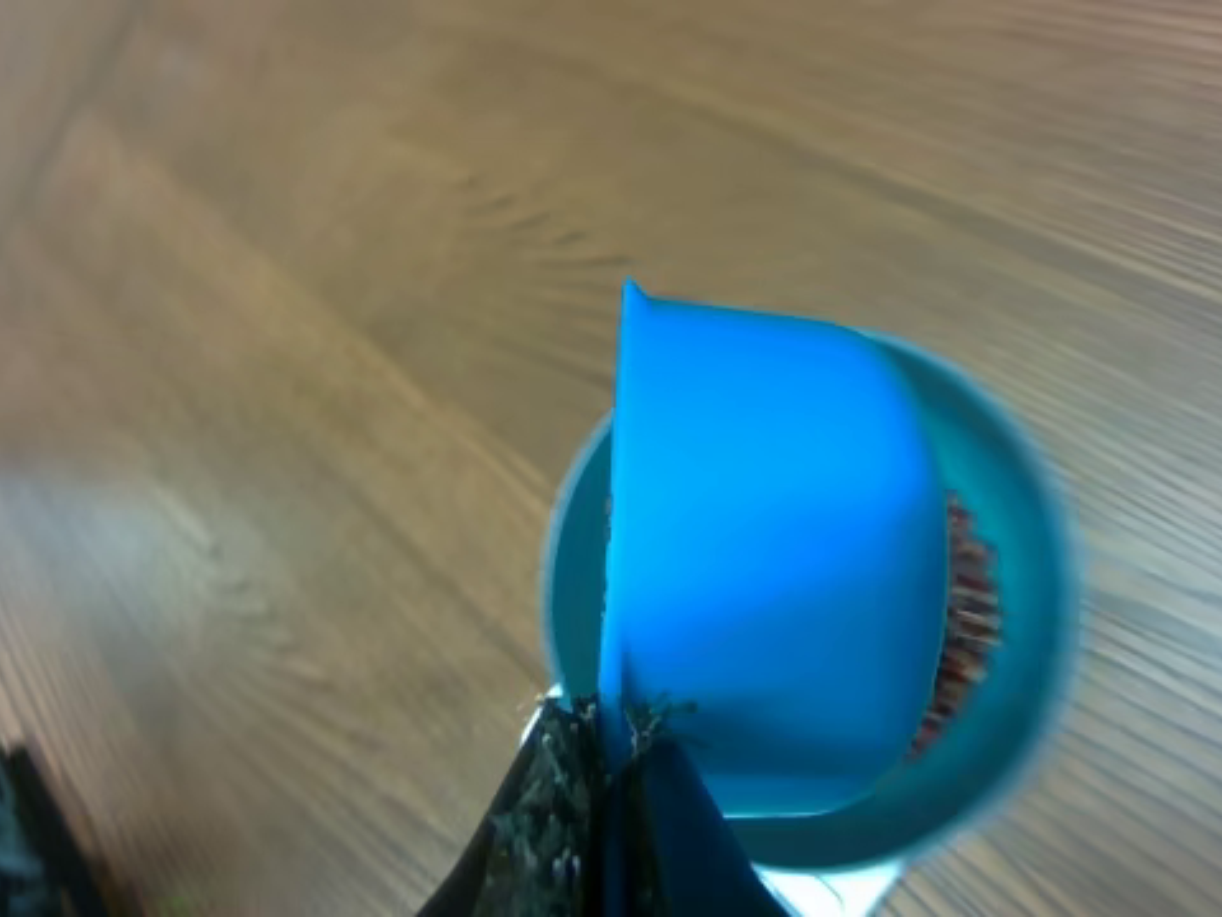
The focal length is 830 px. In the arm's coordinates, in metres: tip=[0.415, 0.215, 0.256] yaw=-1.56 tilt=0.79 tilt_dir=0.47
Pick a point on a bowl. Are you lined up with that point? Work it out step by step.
Bowl: pixel (950, 785)
Spot straight below the gripper: (899, 703)
Error right in the picture: about 0.022 m
Error up in the picture: about -0.022 m
Picture right, in the arm's axes = (cos(yaw), sin(yaw)) = (cos(-1.56), sin(-1.56)) = (0.011, -1.000)
Picture up, in the arm's axes = (-sin(yaw), cos(yaw)) = (1.000, 0.011)
Move = error right * picture right + error up * picture up = 0.022 * (0.011, -1.000) + (-0.022) * (1.000, 0.011) = (-0.022, -0.022) m
Goal = tip + move = (0.415, 0.215) + (-0.022, -0.022) = (0.393, 0.193) m
Length of the move = sqrt((-0.022)^2 + (-0.022)^2) = 0.031 m
Lined up (within 0.02 m)? 0.031 >= 0.02, so no
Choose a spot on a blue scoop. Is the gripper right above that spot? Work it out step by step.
Blue scoop: pixel (775, 599)
Spot straight below the gripper: (899, 703)
Error right in the picture: about 0.016 m (as if seen from straight overhead; perspective puts the point's pixel left of the landing spot)
Error up in the picture: about 0.018 m
Picture right, in the arm's axes = (cos(yaw), sin(yaw)) = (cos(-1.56), sin(-1.56)) = (0.011, -1.000)
Picture up, in the arm's axes = (-sin(yaw), cos(yaw)) = (1.000, 0.011)
Move = error right * picture right + error up * picture up = 0.016 * (0.011, -1.000) + 0.018 * (1.000, 0.011) = (0.018, -0.016) m
Goal = tip + move = (0.415, 0.215) + (0.018, -0.016) = (0.433, 0.199) m
Length of the move = sqrt(0.018^2 + (-0.016)^2) = 0.024 m
Lined up (within 0.02 m)? 0.024 >= 0.02, so no
